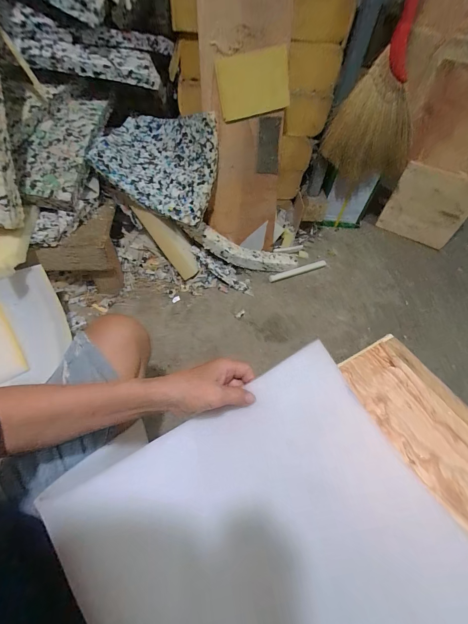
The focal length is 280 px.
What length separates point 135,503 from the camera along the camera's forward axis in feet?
1.167

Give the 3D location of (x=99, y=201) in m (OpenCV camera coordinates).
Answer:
(-0.429, -0.350, 0.881)

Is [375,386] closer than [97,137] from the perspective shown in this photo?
Yes

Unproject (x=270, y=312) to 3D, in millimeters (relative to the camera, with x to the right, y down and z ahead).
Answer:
(131, 1, 982)

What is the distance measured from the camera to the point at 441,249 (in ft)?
4.070

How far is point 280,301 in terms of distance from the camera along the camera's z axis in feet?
3.333

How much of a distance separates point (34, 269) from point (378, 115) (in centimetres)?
117.0

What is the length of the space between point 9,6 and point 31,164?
1.054 feet

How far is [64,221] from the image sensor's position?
30.31 inches

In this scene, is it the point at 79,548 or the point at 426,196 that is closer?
the point at 79,548

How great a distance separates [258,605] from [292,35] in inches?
48.49

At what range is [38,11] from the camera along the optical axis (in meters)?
0.641

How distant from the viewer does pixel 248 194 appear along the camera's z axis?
3.332ft

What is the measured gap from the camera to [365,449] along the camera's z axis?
1.223ft

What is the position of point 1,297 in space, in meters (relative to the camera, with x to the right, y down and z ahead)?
(-0.699, -0.044, 0.833)

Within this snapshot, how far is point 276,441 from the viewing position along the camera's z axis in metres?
0.390

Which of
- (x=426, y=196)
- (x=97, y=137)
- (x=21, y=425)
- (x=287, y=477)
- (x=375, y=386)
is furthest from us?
(x=426, y=196)

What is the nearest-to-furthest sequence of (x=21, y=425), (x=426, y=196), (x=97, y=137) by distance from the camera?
1. (x=21, y=425)
2. (x=97, y=137)
3. (x=426, y=196)

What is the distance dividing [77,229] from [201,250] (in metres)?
0.395

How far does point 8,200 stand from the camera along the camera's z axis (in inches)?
25.05

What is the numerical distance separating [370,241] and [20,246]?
54.05 inches

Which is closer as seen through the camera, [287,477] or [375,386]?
[287,477]

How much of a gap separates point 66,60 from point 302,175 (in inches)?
31.48
